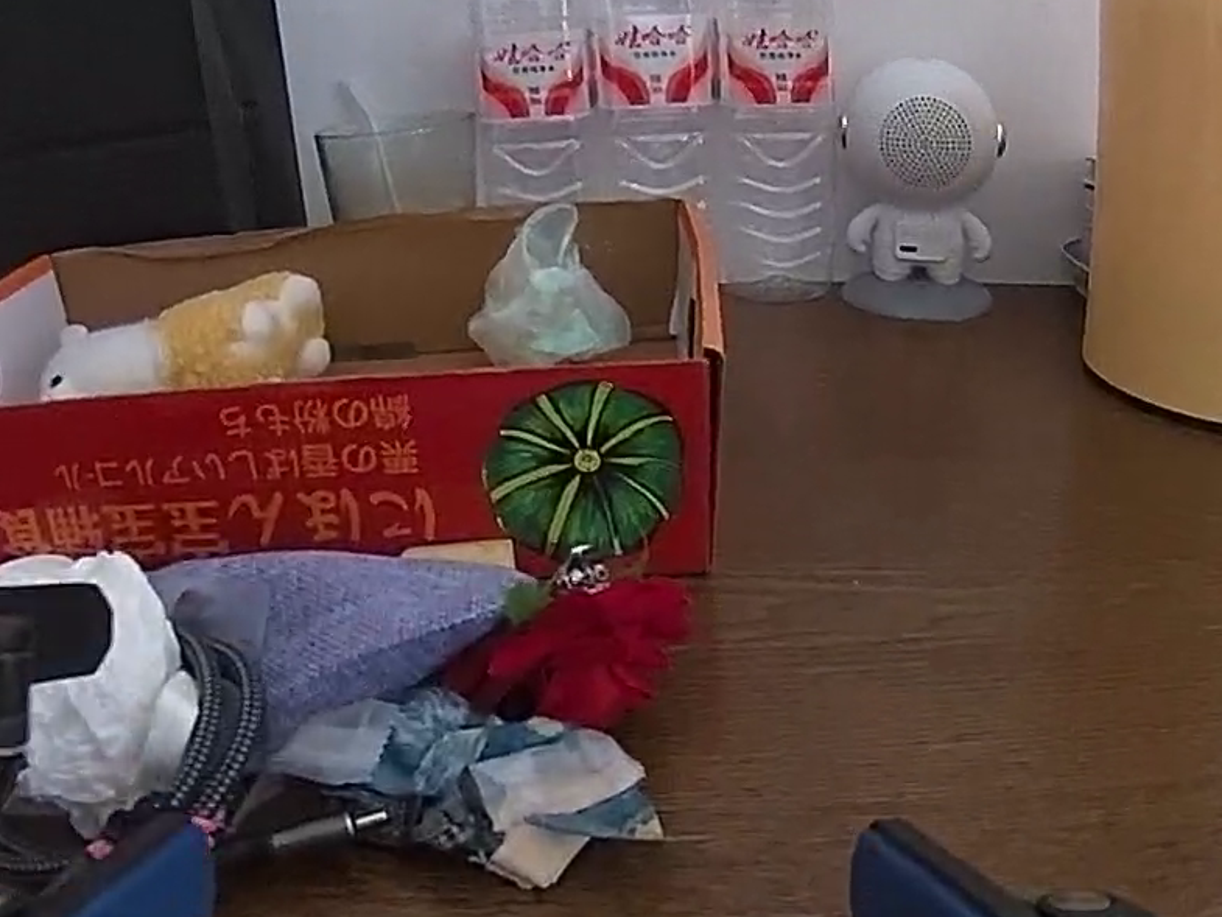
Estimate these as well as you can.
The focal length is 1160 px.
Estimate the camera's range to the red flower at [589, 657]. 0.259 metres
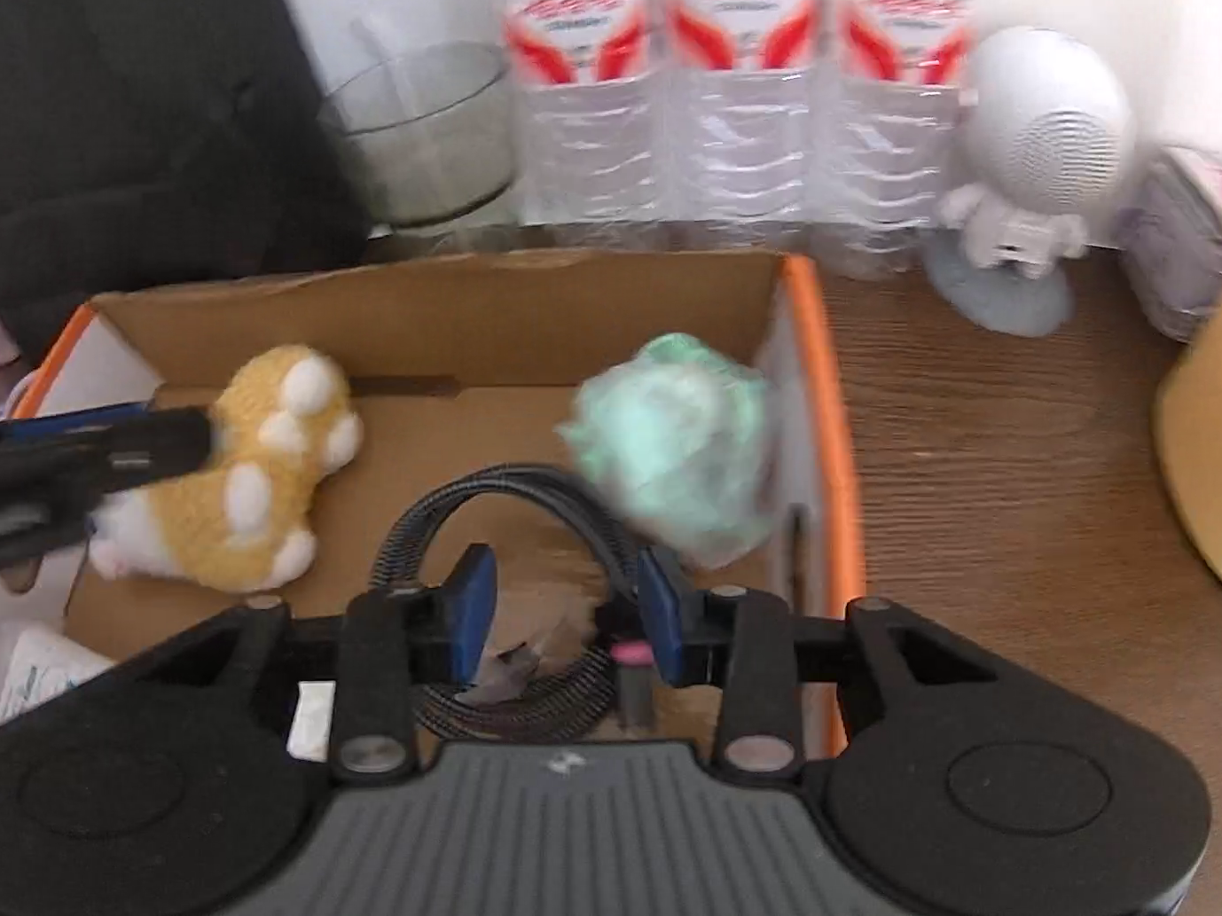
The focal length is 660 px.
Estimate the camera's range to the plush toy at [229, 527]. 0.197 metres
